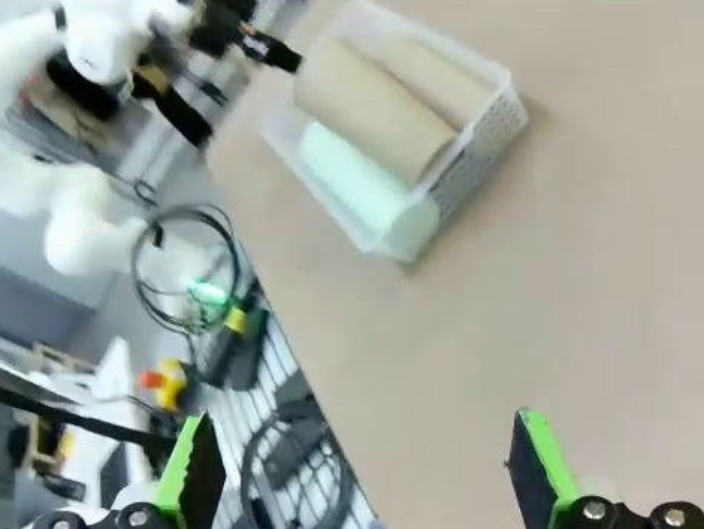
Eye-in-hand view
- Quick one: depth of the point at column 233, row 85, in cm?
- 407.6 cm.
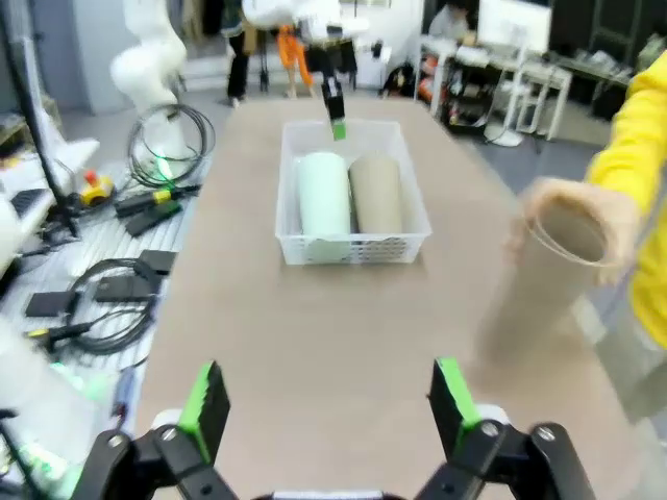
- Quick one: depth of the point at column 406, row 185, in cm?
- 58.5 cm.
